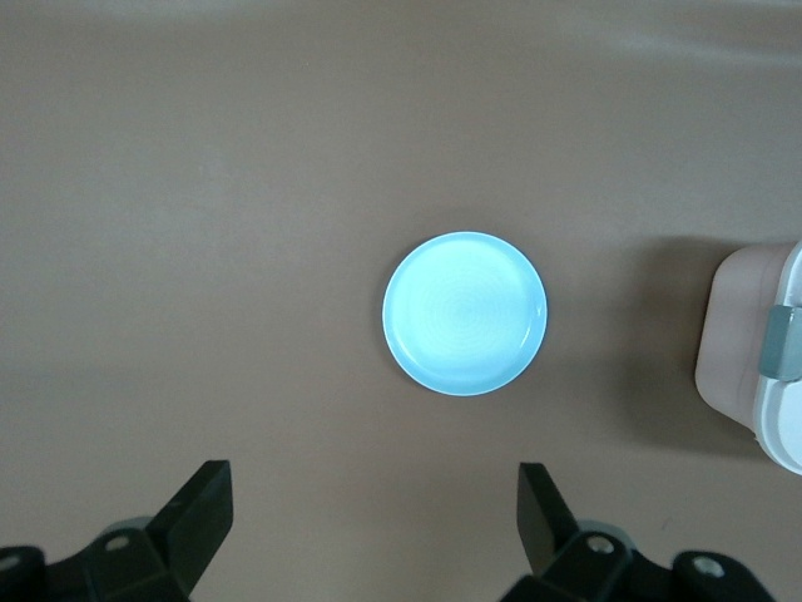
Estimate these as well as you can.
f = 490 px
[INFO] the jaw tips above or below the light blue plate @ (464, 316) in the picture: Below.
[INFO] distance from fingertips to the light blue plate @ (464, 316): 41.0 cm.
